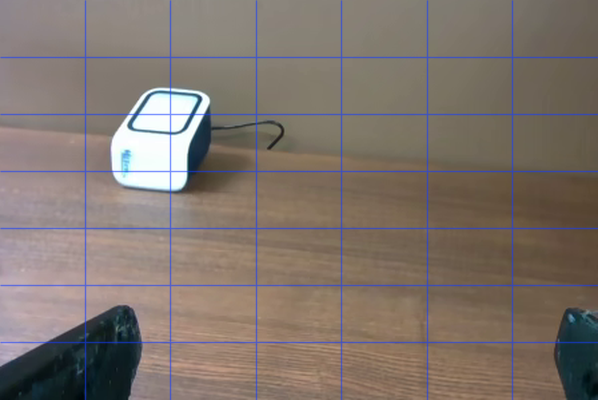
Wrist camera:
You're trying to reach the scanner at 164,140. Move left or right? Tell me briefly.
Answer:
Relative to my fingers, the scanner at 164,140 is on my left.
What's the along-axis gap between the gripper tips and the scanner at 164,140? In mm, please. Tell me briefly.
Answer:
The gripper's remaining advance to be level with the scanner at 164,140 is 382 millimeters.
